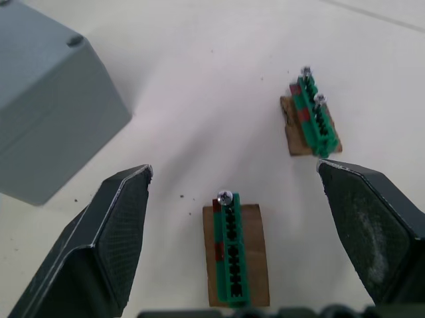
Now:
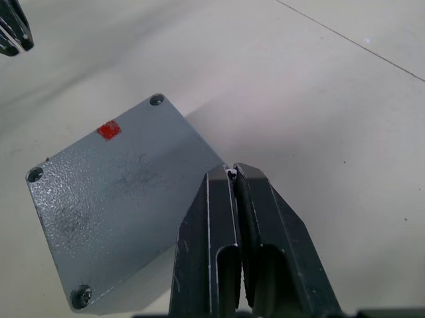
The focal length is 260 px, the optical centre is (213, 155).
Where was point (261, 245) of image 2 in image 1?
on the gripper
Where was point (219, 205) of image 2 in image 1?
on the gripper
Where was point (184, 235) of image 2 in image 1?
on the gripper
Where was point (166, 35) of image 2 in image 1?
out of view
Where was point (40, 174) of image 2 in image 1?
out of view
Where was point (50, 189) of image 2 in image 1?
out of view
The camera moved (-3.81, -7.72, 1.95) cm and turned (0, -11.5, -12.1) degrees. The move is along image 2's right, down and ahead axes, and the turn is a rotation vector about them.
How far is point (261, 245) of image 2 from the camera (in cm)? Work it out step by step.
In image 1: it moves with the camera, so can't triangulate
Depth by eye ≈ 6.0 cm
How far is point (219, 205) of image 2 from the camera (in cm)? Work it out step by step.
In image 1: it moves with the camera, so can't triangulate
Depth by eye ≈ 6.9 cm
